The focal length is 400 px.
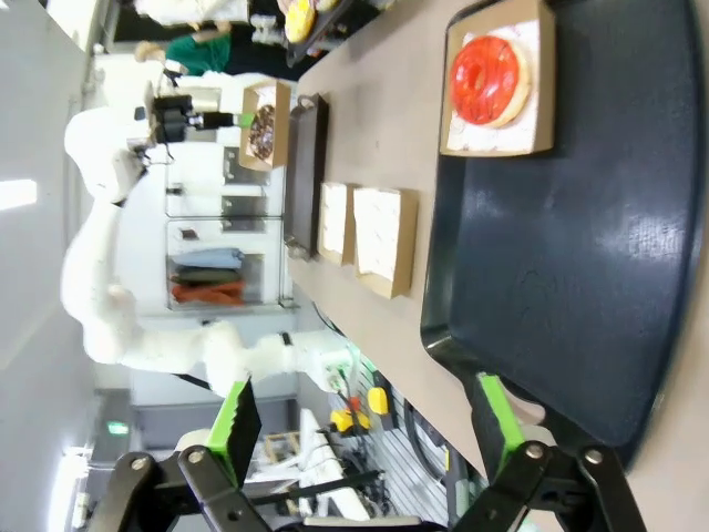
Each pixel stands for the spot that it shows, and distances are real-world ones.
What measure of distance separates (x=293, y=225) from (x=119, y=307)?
50.5 centimetres

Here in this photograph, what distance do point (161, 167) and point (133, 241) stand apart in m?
0.844

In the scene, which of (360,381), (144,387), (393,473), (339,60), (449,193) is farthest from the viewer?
(144,387)

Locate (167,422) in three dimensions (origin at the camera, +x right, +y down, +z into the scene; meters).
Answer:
(-2.344, 1.803, 4.304)

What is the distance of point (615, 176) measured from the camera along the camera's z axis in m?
0.242

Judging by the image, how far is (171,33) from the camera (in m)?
3.623

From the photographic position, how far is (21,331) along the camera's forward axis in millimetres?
2264

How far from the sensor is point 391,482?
89.1 centimetres

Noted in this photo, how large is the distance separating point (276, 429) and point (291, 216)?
13.754 feet

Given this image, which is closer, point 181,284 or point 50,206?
point 50,206

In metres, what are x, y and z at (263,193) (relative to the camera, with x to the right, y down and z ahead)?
(-1.085, -0.915, 4.364)

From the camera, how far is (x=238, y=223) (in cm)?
431.1

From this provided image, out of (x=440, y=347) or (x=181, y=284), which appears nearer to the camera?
(x=440, y=347)

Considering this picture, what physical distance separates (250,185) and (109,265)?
3.750 meters

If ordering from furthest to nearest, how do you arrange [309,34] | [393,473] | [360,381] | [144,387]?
[144,387], [360,381], [393,473], [309,34]

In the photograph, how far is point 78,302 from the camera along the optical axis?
71.0 centimetres

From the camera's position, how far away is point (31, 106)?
7.215 ft

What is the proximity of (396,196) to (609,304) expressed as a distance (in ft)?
1.045

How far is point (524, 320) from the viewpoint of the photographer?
33.6cm

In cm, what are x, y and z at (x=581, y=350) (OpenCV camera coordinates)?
(17.3, 5.9, 27.8)

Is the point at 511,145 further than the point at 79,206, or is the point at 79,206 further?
the point at 79,206

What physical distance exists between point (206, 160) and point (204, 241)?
0.892 metres

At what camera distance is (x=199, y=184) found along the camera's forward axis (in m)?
4.078
